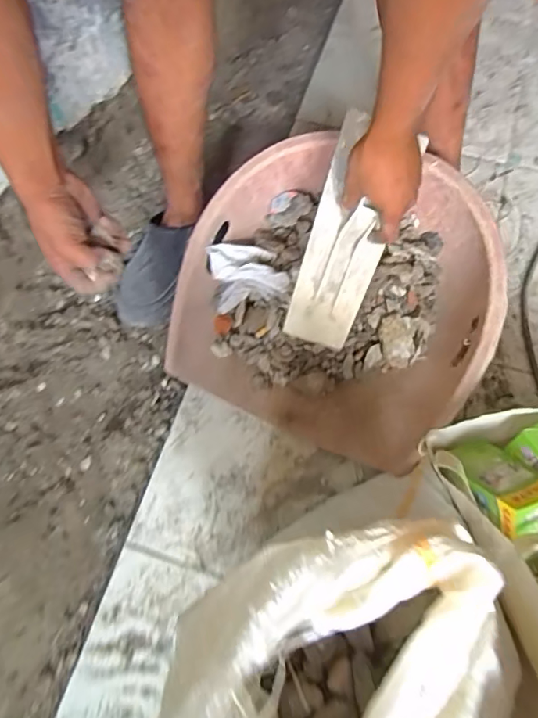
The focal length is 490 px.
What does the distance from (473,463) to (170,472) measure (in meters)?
0.393

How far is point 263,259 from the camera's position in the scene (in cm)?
73.5

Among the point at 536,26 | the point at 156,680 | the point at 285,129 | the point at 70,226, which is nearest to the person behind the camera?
the point at 70,226

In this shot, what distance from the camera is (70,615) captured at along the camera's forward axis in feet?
2.086

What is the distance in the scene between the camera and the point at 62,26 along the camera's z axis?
2.186 ft

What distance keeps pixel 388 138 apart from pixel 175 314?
0.367 metres

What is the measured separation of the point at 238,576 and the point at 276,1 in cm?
127.2

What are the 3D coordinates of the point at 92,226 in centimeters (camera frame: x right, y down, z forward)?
(-19.7, -14.8, 54.6)

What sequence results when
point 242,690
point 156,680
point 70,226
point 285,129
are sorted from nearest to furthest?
point 242,690
point 70,226
point 156,680
point 285,129

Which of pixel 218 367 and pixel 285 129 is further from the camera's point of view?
pixel 285 129

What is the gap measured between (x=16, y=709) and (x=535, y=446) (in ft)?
2.294

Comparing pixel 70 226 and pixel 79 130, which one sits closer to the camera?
pixel 70 226

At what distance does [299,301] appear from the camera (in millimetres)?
656

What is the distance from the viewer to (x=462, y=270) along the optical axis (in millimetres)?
691

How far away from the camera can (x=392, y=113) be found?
45.7 centimetres

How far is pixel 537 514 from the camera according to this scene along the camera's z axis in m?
0.513

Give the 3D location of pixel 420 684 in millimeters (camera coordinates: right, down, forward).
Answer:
(99, 213, 319)

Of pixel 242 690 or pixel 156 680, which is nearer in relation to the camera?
pixel 242 690

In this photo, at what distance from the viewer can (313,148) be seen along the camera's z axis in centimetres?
70.2

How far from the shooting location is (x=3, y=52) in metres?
0.415

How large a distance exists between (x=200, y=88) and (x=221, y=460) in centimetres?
50.6

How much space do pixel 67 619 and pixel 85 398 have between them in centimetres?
31.2

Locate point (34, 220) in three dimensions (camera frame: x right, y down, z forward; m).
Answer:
(-0.241, -0.142, 0.501)
